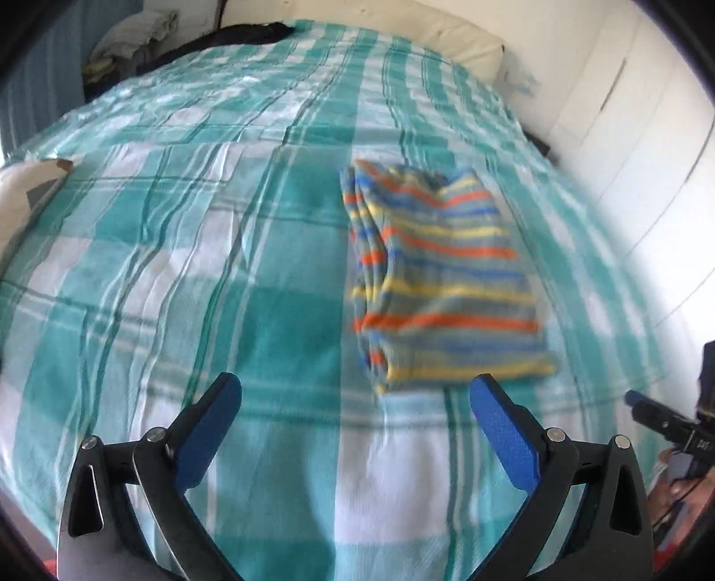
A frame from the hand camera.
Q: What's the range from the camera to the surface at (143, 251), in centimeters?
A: about 20.3 centimetres
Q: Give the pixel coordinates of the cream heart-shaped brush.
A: I can't spot any cream heart-shaped brush.
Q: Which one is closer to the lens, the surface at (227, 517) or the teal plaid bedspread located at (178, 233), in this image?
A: the surface at (227, 517)
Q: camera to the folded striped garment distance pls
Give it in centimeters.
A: about 24.6 centimetres
